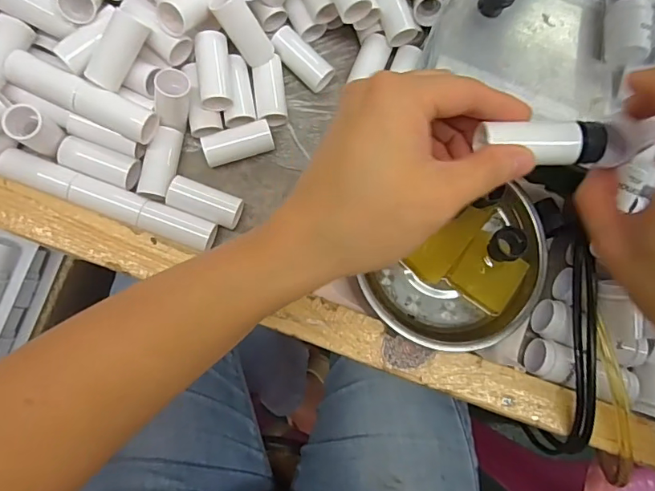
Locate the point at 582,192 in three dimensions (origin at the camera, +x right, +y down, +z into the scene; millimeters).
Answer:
(137, -28, 256)

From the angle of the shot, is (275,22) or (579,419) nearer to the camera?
(579,419)

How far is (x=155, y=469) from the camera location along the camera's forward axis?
0.40 m

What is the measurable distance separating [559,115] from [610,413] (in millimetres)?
191

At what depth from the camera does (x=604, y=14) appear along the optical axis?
0.31 m

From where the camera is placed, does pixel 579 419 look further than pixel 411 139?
Yes

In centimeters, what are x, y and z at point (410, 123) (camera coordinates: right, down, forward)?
(3.4, -4.9, 19.3)

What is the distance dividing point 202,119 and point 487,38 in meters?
0.20

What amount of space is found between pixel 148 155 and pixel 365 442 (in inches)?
11.68

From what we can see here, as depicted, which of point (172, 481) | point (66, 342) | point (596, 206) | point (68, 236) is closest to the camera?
point (66, 342)

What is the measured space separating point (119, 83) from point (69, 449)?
0.21 meters

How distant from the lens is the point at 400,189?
0.19 metres

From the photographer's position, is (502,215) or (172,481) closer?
(502,215)

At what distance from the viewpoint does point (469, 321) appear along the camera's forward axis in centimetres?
32.5

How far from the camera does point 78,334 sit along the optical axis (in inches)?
8.51

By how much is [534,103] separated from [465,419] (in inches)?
11.44

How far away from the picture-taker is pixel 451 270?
0.32m

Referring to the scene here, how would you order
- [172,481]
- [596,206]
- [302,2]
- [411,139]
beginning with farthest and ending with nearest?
1. [172,481]
2. [302,2]
3. [596,206]
4. [411,139]

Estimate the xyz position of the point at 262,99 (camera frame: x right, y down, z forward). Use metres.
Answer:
(-0.044, -0.100, 0.328)

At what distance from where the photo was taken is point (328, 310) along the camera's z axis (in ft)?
0.99

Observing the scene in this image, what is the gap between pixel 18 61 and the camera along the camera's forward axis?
0.29m

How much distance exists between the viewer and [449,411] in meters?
0.44

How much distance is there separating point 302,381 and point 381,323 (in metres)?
0.45
